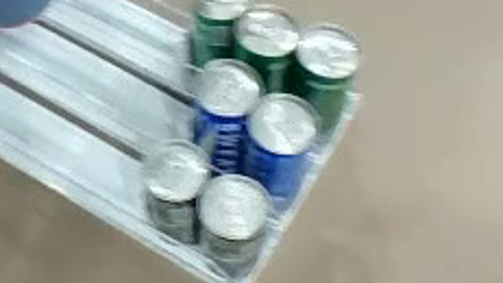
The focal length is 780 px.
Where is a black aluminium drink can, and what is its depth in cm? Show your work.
Location: (175, 166)
Edges: (144, 191), (201, 191)
Span in pixels = 201 - 144 = 57 px
True span ≈ 4.3 cm
Depth = focal length * true span / span in pixels = 780 * 4.3 / 57 = 58.8 cm
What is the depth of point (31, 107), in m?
0.764
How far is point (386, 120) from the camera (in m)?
0.741
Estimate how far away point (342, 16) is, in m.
0.789
